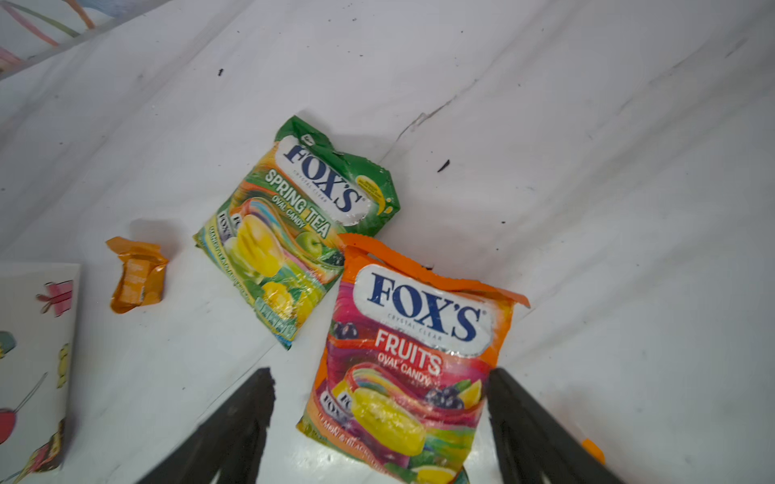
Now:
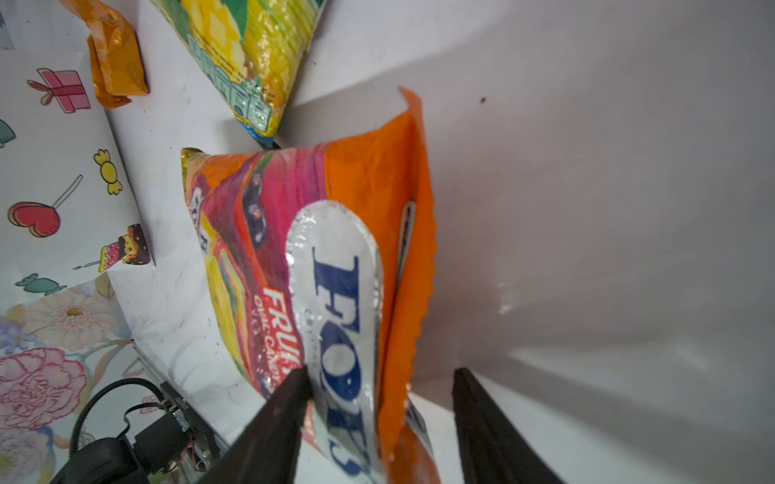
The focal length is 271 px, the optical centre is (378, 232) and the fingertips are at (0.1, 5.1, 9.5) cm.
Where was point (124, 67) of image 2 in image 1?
[152, 287]
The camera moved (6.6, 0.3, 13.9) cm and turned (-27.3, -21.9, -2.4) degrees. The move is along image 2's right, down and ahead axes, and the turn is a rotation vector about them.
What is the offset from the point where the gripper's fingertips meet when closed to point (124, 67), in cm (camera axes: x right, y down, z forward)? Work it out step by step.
In image 1: (152, 287)
Lens distortion: small
Without the rotation = (152, 287) rotated by (27.3, 21.9, 2.4) degrees = (289, 150)
Disparity in x = 289 - 124 = 165 px
Pixels from centre = 289 - 378 = -89 px
Depth = (focal length × move right - pixels from centre × move ahead) / disparity = (271 × 6.6 - (-89) × 13.9) / 165 = (1788.6 - (-1237.1)) / 165 = 3025.7 / 165 = 18.3 cm
Right of the camera ≈ -17.2 cm
Down from the camera ≈ -10.4 cm
Offset = (right, down, depth) - fingertips = (-17.2, -10.4, 18.3) - (0.1, 5.1, 9.5) = (-17.3, -15.5, 8.8) cm
Between the fingers? no
